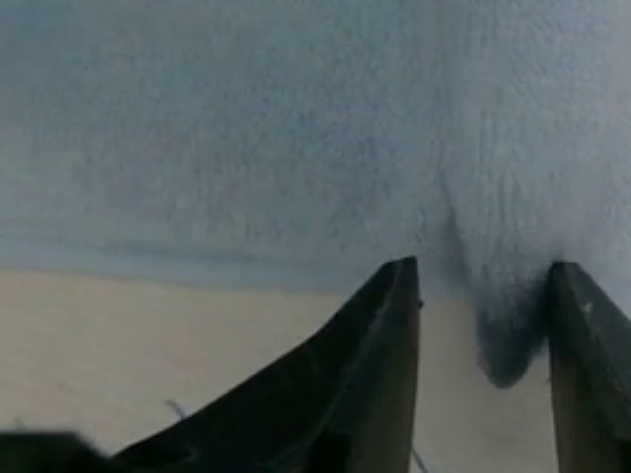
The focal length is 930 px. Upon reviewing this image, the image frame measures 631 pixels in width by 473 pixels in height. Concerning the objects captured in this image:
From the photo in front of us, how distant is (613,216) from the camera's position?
0.155 metres

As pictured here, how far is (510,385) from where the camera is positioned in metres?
0.170

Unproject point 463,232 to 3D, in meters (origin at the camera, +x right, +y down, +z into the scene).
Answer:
(0.025, -0.001, 0.157)

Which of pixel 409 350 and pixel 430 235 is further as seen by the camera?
pixel 430 235

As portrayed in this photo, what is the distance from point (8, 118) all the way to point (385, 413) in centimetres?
10.4

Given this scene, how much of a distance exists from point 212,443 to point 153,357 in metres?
0.110

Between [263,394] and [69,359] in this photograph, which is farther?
[69,359]

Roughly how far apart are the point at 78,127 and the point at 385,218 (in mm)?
57

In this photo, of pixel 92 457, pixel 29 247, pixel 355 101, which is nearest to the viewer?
pixel 92 457

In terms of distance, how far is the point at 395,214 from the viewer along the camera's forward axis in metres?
0.167

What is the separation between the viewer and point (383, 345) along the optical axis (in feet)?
0.352

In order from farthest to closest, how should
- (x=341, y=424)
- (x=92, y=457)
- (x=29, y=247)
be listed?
(x=29, y=247) → (x=341, y=424) → (x=92, y=457)

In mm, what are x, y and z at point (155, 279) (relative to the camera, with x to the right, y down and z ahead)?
(-29, 8, 185)

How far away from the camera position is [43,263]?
0.187 metres

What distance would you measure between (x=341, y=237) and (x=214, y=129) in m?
0.030

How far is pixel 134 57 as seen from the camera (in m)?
0.170

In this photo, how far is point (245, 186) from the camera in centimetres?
17.2

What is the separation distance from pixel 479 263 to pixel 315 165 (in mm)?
35

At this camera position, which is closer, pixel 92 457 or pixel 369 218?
pixel 92 457

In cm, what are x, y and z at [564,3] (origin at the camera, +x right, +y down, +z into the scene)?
(4.0, -3.8, 14.3)

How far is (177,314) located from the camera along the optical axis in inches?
7.31

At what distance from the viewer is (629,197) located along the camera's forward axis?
0.155 m

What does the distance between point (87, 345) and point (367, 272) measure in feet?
0.188
